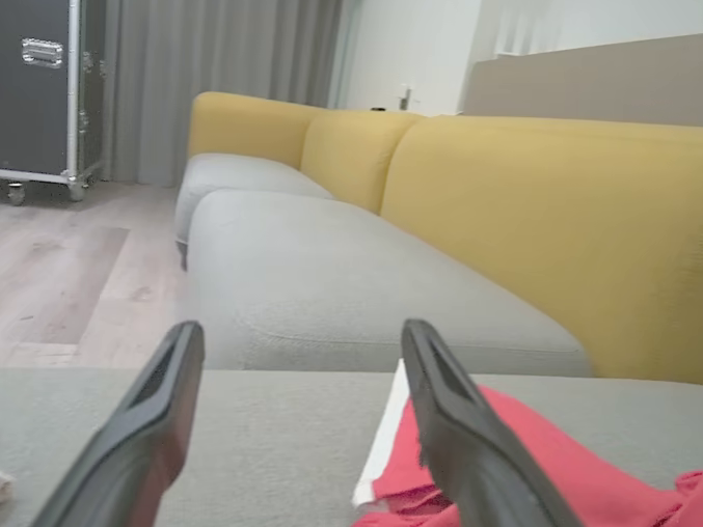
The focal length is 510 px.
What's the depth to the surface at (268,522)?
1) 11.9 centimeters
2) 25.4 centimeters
2
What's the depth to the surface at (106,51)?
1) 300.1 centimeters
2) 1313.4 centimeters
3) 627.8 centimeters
1
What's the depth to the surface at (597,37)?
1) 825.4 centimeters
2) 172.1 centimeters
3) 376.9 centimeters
2
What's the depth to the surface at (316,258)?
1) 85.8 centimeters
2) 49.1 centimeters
1
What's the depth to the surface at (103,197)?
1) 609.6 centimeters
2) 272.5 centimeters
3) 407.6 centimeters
2
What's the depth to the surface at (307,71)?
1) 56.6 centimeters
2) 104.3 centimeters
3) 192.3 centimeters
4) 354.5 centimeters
4
